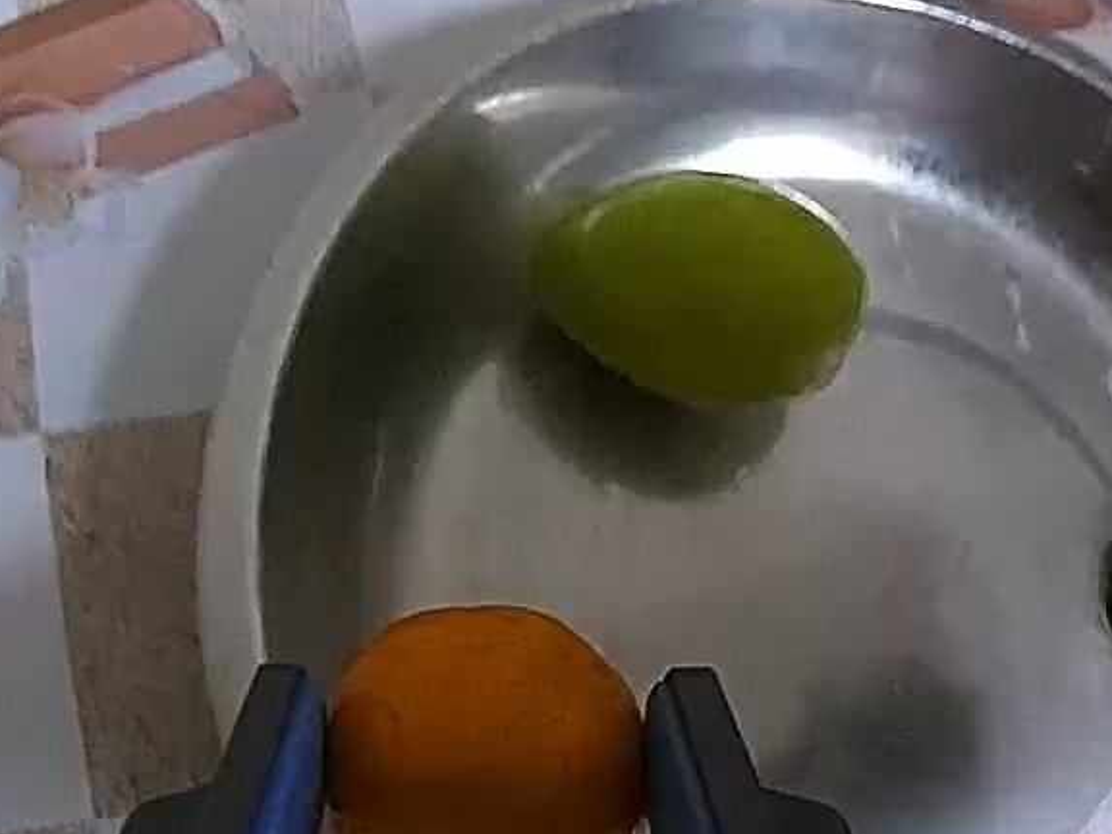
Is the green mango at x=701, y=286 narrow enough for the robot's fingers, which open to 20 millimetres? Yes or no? No
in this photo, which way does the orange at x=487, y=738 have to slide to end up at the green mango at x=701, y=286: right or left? Right
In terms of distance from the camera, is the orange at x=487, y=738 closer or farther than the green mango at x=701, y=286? Closer
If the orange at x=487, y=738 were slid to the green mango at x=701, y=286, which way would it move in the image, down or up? Up
